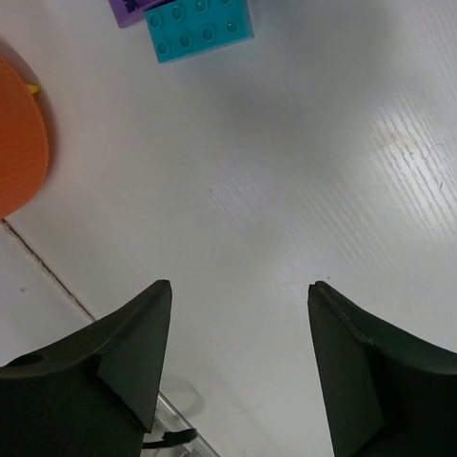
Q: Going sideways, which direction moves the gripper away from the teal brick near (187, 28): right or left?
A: right
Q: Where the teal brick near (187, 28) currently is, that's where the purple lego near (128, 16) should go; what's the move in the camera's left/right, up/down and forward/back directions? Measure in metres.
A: right 0.038 m, down 0.010 m, back 0.003 m
